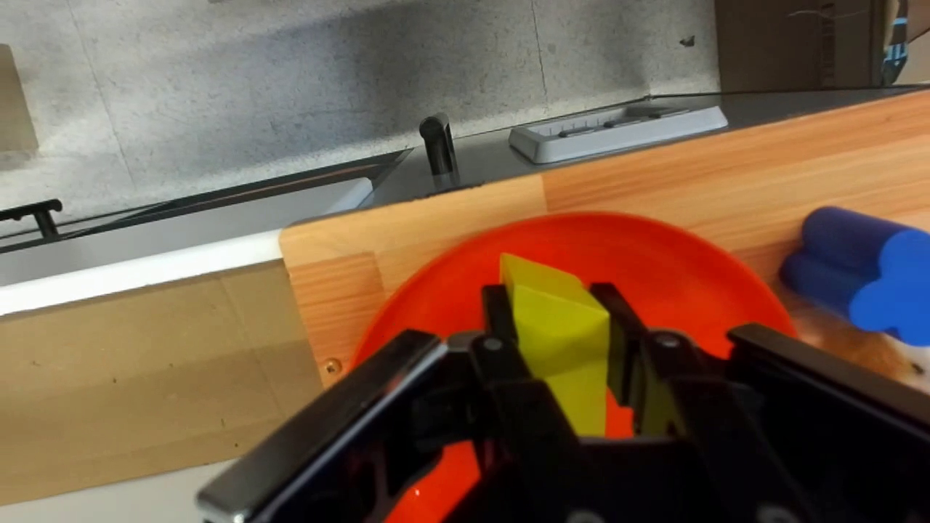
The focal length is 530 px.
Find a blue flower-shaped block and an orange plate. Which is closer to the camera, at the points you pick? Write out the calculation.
Blue flower-shaped block: pixel (857, 269), depth ≈ 17.2 cm
Orange plate: pixel (695, 293), depth ≈ 20.7 cm
Compare the depths: 17.2 < 20.7
Closer to the camera: blue flower-shaped block
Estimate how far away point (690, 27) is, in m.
0.70
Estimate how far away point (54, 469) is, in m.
0.35
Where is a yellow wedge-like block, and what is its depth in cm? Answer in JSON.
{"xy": [560, 317], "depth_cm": 14.9}
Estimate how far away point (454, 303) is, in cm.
21.2
